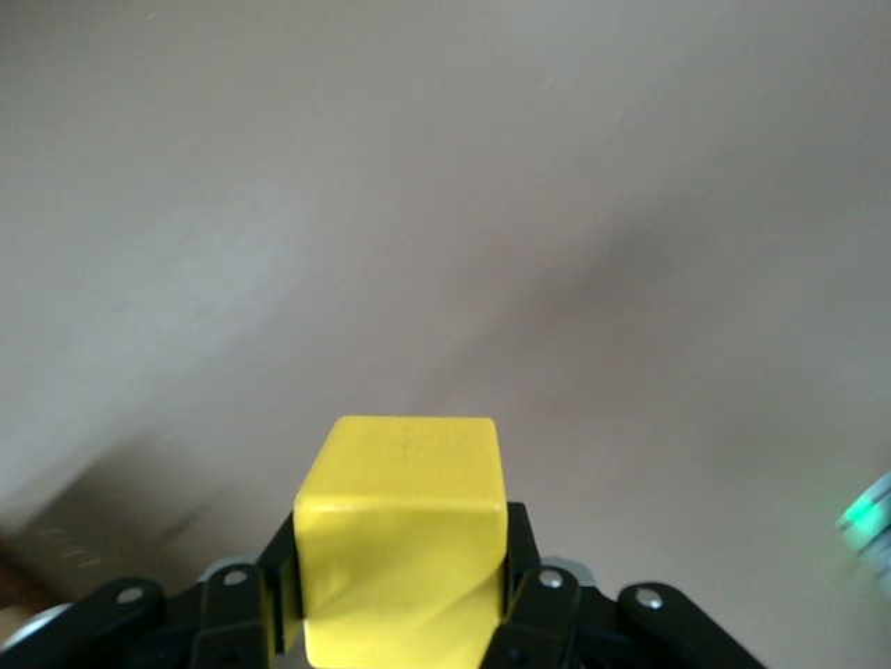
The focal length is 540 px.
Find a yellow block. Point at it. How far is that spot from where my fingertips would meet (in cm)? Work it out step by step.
Where the fingertips would meet: at (413, 533), depth ≈ 16.4 cm
Yellow block: at (400, 505), depth ≈ 12.7 cm
Forward = object depth - fingertip depth = 12.7 - 16.4 = -3.7 cm
Right of the fingertips ≈ -0.1 cm
Down from the fingertips ≈ -2.0 cm
Distance = sqrt(forward^2 + right^2 + down^2) = sqrt((-3.7)^2 + (-0.1)^2 + (-2.0)^2) = 4.2 cm
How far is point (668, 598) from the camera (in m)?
0.105
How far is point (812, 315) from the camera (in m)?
0.515
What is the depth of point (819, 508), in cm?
55.5
